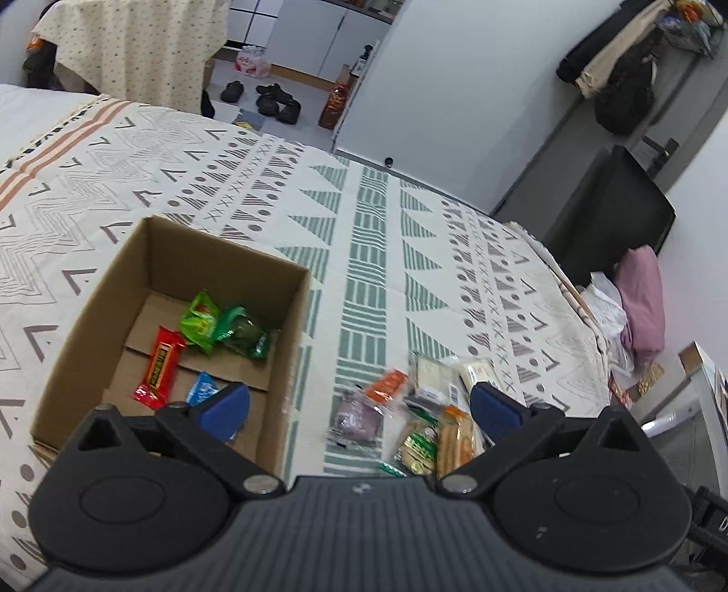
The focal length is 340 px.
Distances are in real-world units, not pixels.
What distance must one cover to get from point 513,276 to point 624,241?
439 mm

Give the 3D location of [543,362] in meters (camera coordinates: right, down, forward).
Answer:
(0.290, 0.094, 0.474)

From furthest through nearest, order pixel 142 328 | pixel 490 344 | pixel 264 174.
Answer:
pixel 264 174
pixel 490 344
pixel 142 328

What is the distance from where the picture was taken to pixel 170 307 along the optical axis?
28.7 centimetres

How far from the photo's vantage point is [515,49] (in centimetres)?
104.8

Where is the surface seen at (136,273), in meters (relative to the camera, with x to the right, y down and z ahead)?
(-0.190, -0.025, 0.240)

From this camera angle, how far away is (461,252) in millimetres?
576

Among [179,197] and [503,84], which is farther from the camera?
[503,84]

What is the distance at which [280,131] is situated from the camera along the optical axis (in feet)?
5.103

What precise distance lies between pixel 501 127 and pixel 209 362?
5.302ft

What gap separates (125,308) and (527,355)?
0.517 meters

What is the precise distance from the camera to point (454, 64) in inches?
45.66

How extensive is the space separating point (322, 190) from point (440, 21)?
1.156 m

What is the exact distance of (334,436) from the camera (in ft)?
0.947

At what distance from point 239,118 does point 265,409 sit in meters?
1.696

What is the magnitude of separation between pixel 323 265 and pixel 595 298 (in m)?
0.630

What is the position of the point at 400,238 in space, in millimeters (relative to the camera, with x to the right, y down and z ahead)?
(63, -103, 530)

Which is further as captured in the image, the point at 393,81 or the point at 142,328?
the point at 393,81

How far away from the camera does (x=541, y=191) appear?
1.361 metres

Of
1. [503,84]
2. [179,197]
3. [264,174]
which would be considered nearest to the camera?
[179,197]

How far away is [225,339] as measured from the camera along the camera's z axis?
10.48 inches

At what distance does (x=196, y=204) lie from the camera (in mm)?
407

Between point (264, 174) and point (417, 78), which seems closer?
point (264, 174)
